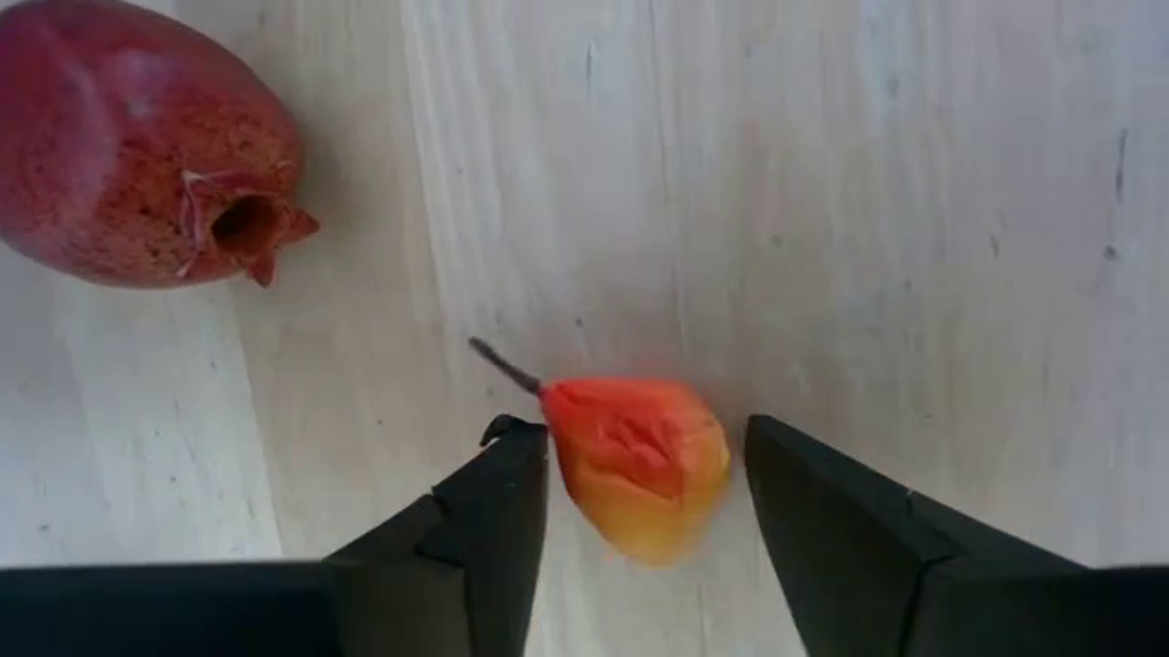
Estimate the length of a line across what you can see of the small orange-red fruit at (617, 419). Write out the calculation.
Actual size ≈ 2.3 cm
Edges: (557, 458), (675, 382)
Size in pixels = √((675 − 557)² + (458 − 382)²) = 140 px
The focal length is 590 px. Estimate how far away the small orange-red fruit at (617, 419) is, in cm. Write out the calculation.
Depth = focal length × actual size ÷ size in pixels = 590 × 2.3 ÷ 140 = 9.7 cm
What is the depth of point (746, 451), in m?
0.106
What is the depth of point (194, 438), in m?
0.133
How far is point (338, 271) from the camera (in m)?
0.120
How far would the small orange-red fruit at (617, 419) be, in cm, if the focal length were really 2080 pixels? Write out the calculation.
Depth = focal length × actual size ÷ size in pixels = 2080 × 2.3 ÷ 140 = 34.2 cm
